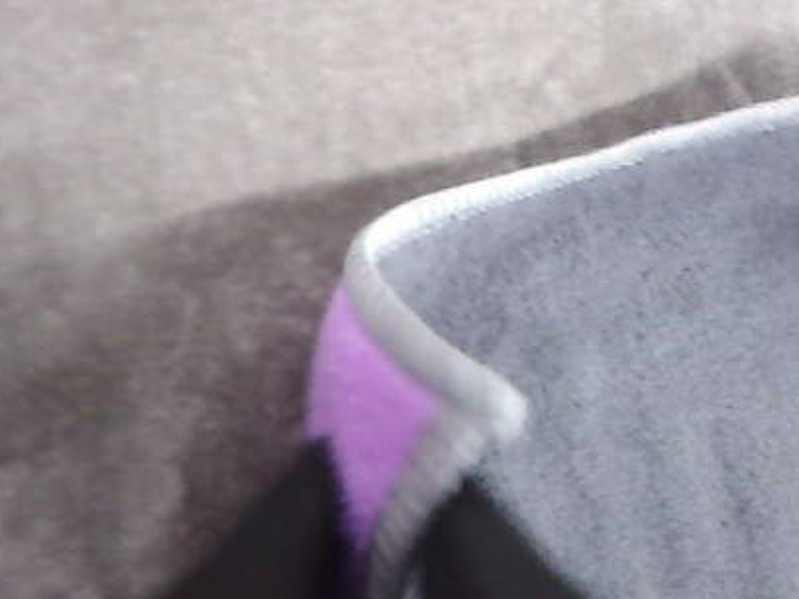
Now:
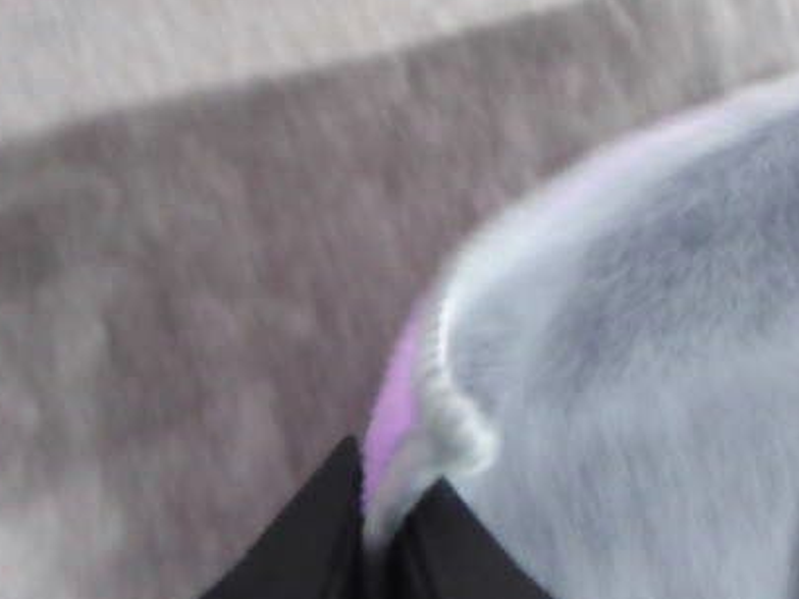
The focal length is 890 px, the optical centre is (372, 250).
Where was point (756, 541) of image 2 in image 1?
out of view
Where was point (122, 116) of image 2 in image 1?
[205, 210]
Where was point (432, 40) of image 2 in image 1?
[544, 114]
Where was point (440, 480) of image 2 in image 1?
on the gripper
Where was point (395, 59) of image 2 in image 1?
[505, 136]
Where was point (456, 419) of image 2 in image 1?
moved
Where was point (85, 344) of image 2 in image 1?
[155, 497]
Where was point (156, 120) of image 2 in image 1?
[243, 214]
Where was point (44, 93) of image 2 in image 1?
[115, 183]
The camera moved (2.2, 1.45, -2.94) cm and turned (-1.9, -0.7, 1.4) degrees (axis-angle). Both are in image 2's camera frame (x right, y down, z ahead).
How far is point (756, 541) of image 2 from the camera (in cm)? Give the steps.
Same point in image 1: out of view, so can't triangulate
Estimated depth ≈ 25.5 cm
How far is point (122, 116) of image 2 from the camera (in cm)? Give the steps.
Same point in image 1: (205, 210)
Lens distortion: small
Without the rotation = (205, 210) rotated by (1.9, 0.7, -1.4) degrees = (215, 184)
Parallax in x = 215 − 122 = 93 px
Pixels from centre = 215 − 372 = -157 px
Depth = (focal length × move right − pixels from centre × move ahead) / parallax = (890 × 2.2 − (-157) × (-2.94)) / 93 = (1958 − 461.58) / 93 = 1496.42 / 93 = 16.1 cm
